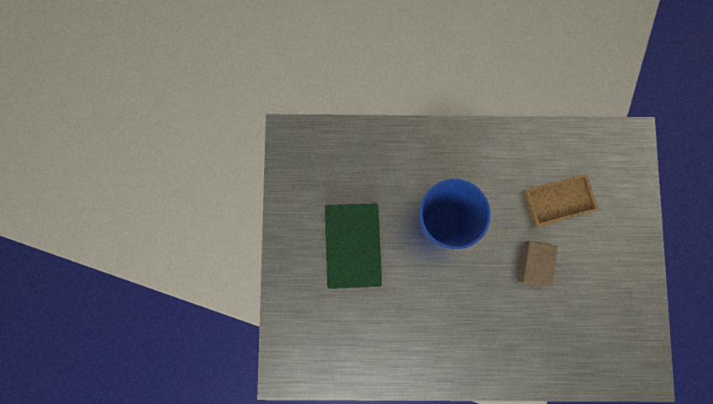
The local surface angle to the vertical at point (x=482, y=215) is 8 degrees.
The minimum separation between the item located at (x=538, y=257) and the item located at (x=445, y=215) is 0.077 m.
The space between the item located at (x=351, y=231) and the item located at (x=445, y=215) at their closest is 0.050 m.
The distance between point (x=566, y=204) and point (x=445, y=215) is 0.157 m.
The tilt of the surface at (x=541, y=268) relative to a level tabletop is 0 degrees.
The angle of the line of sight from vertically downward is 8 degrees.
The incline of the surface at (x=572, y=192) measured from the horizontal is 0 degrees.
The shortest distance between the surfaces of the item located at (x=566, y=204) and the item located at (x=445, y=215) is 0.083 m.
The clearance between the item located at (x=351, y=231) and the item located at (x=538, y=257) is 0.174 m.
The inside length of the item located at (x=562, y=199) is 0.074 m.
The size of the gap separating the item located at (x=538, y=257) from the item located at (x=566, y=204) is 0.020 m.
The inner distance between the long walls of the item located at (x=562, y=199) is 0.042 m.
